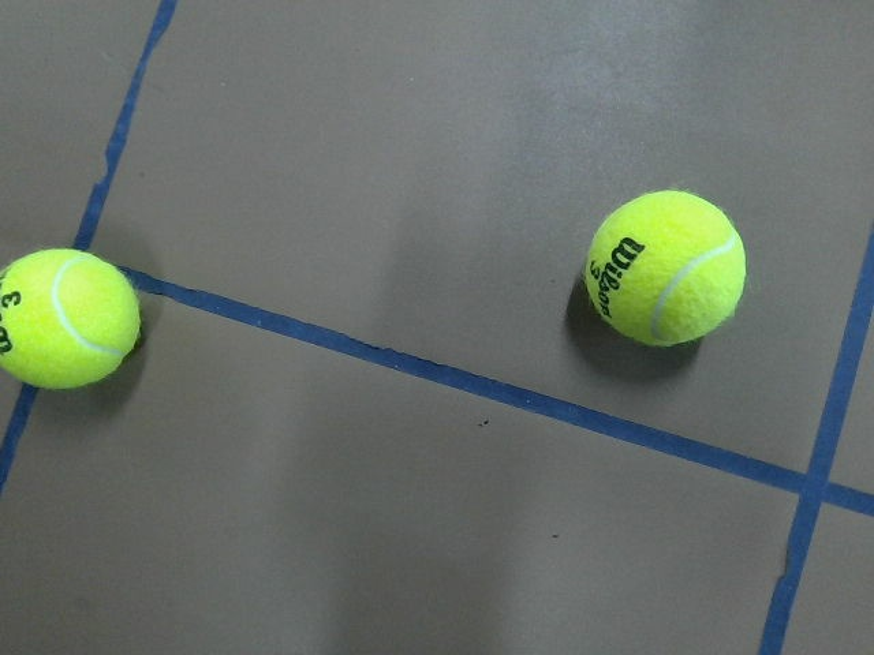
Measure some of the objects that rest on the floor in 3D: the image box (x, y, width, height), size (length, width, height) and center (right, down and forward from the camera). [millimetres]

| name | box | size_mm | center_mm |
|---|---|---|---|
| yellow tennis ball | [583, 191, 163, 156] | [63, 60, 65] | [99, -23, 286] |

